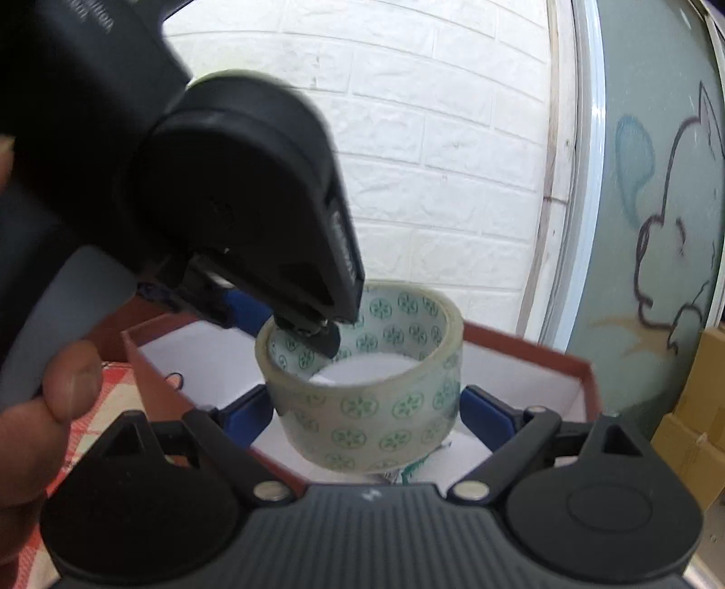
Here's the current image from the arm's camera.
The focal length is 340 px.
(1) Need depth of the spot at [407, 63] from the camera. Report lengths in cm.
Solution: Approx. 31.6 cm.
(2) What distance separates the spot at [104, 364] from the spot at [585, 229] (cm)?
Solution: Approx. 66.4 cm.
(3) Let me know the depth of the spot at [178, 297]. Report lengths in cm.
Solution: Approx. 10.4 cm.
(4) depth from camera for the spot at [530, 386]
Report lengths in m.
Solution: Approx. 0.219 m.
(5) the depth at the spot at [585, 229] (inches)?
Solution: Approx. 16.3 in.
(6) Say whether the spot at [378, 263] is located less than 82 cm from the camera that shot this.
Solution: Yes.
